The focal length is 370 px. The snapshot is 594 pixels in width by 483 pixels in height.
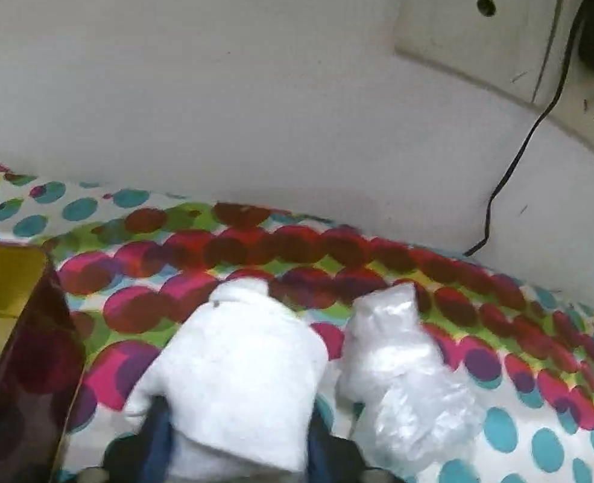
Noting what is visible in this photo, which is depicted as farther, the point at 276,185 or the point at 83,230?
the point at 276,185

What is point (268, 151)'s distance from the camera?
221 mm

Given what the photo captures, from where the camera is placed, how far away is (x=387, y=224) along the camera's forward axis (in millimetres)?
243

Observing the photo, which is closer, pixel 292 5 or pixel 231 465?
pixel 231 465

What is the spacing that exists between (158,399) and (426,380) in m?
0.091

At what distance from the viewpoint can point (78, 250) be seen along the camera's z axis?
184 millimetres

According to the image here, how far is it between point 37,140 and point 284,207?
0.191 m

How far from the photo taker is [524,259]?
9.53 inches

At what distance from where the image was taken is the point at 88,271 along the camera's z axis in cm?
17.3

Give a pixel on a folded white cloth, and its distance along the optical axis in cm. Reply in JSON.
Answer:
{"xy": [240, 362], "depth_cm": 10.0}

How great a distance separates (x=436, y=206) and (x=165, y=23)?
19.6 cm

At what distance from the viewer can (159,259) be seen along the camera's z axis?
0.620ft

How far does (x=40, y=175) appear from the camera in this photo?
24.1 cm

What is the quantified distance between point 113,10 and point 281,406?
0.724 ft

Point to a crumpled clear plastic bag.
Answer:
(397, 374)

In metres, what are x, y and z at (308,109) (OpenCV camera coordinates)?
(0.008, -0.075, 0.202)

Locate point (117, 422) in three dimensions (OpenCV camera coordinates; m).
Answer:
(-0.068, 0.068, 0.117)

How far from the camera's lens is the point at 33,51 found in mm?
178
